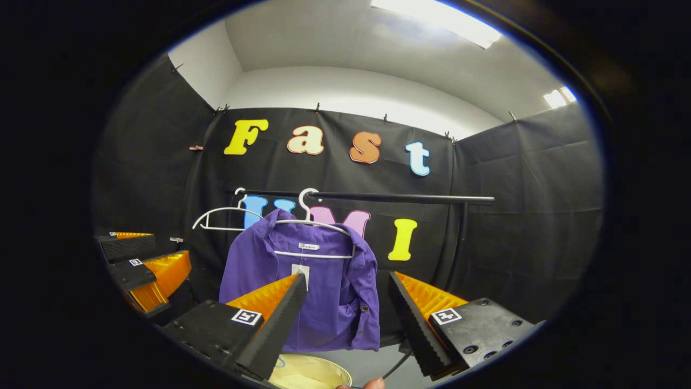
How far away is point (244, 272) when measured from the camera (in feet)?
1.107

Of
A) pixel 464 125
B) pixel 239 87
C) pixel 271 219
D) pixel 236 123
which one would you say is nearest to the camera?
pixel 271 219

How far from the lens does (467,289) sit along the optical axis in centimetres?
76.8

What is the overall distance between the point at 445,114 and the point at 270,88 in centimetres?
209.0

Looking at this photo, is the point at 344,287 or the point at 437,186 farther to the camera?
the point at 437,186

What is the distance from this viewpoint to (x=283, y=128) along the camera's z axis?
1.013 metres

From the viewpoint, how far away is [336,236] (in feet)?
1.552

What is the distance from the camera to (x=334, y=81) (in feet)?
4.991

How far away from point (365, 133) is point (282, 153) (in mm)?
580

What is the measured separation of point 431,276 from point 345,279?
0.848m

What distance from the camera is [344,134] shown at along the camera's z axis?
109.2cm

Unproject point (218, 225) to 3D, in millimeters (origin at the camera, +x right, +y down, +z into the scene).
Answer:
(-786, 183, 830)

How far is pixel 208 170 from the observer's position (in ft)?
2.791

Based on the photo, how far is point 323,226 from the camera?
19.36 inches

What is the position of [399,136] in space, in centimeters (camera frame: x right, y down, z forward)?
(39.0, -53.2, 117.6)

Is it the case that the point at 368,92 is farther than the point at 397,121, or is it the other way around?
the point at 368,92

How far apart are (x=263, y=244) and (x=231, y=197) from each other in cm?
71.2

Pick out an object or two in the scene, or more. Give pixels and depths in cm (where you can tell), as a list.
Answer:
- purple ribbed shirt [319, 287]: 42.8 cm
- black rail [388, 198]: 35.3 cm
- pale yellow laundry hamper [310, 373]
- white hanger [308, 221]
